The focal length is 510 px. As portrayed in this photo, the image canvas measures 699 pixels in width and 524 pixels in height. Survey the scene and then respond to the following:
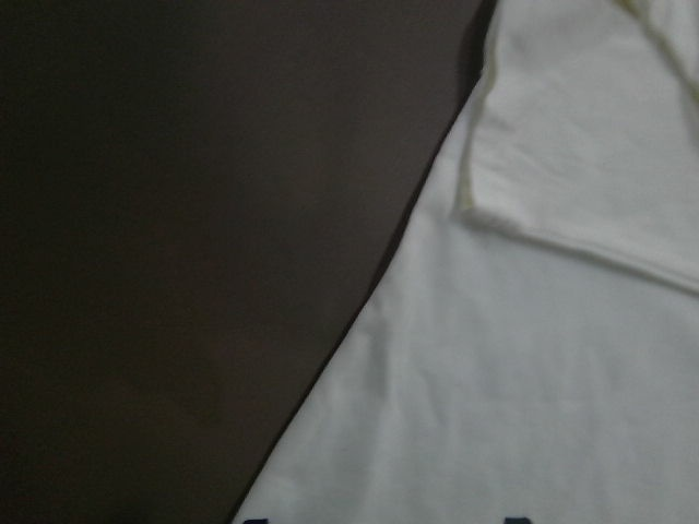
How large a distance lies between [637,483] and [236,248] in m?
0.202

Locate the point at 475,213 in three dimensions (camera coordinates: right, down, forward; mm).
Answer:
(52, -21, 212)

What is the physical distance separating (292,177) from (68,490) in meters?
0.144

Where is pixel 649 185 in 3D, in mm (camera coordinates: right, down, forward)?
(137, -37, 231)

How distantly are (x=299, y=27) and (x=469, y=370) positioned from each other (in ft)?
0.518

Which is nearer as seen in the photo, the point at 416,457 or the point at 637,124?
the point at 416,457

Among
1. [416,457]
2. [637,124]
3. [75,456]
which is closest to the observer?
[75,456]

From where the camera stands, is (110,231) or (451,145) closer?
(110,231)

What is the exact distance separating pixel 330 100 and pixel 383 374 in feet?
0.375

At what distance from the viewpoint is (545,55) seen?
224mm

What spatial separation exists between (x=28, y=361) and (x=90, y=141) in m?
0.085

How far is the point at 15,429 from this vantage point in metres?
0.184

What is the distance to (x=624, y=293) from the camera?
227 mm

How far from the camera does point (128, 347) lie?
0.628 feet

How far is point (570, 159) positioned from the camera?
0.224 meters

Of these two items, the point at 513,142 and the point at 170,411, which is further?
the point at 513,142

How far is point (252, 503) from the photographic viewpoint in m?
0.197

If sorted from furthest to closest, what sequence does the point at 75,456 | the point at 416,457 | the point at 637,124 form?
the point at 637,124, the point at 416,457, the point at 75,456

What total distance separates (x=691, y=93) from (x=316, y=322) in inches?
8.11

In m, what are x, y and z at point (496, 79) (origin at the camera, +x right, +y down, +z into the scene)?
(0.063, -0.080, 0.218)

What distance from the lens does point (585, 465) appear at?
0.221 meters

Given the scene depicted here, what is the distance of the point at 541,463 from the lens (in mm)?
218

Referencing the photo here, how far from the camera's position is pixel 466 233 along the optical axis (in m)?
0.213
